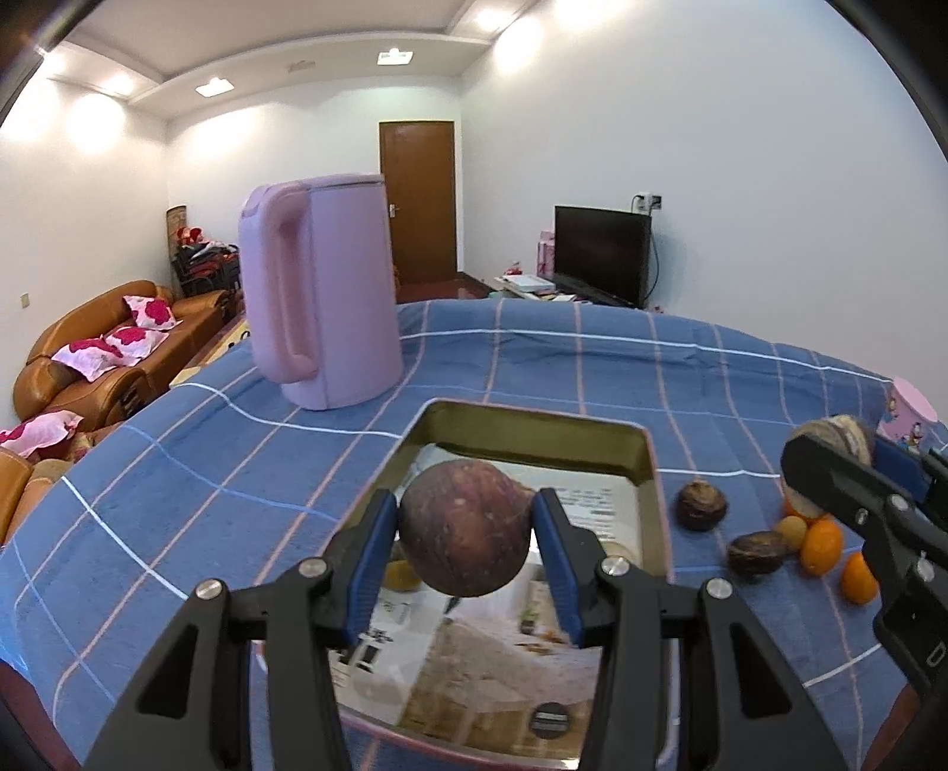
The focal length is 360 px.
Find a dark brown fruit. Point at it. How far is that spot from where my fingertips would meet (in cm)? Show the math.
Where the fingertips would meet: pixel (462, 499), depth: about 13.1 cm
Dark brown fruit: pixel (462, 515), depth: about 10.6 cm
Forward = object depth - fingertip depth = 10.6 - 13.1 = -2.5 cm
Right of the fingertips: about 0.0 cm
Down from the fingertips: about -0.2 cm
Straight-line distance = sqrt(forward^2 + right^2 + down^2) = sqrt((-2.5)^2 + 0.0^2 + (-0.2)^2) = 2.5 cm
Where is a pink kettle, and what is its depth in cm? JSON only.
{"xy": [317, 282], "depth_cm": 27.2}
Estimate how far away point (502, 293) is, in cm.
236.9
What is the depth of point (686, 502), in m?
0.20
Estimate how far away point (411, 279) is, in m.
4.16
